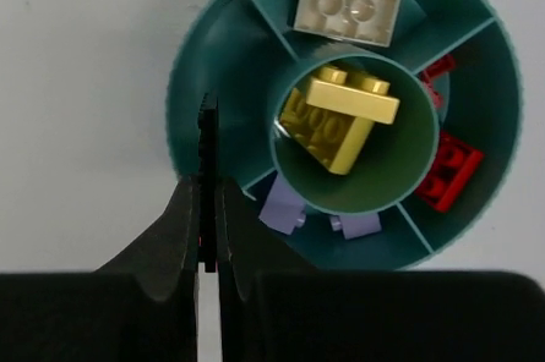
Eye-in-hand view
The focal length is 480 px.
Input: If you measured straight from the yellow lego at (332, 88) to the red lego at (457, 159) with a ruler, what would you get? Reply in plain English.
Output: About 0.082 m apart.
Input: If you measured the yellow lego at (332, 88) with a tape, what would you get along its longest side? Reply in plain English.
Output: Estimated 0.036 m.
